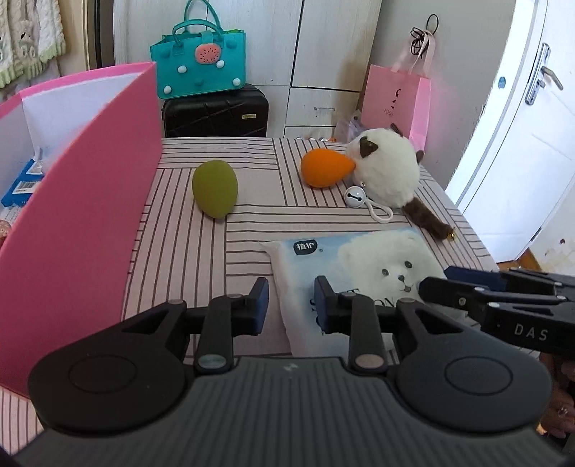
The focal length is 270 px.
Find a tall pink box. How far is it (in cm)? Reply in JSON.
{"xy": [90, 197], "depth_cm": 11.0}
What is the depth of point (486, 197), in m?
0.734
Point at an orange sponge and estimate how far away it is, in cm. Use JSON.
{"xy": [323, 169], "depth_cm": 24.8}
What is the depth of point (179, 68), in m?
0.649
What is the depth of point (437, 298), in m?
0.153
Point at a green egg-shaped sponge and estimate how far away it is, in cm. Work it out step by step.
Position in the image: (216, 194)
Endpoints: (192, 189), (238, 189)
Span in pixels = 238 - 192 = 46 px
Physical span ≈ 3.7 cm
Depth = focal length * physical span / span in pixels = 270 * 3.7 / 46 = 21.7 cm
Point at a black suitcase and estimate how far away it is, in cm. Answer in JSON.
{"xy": [216, 114], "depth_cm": 75.7}
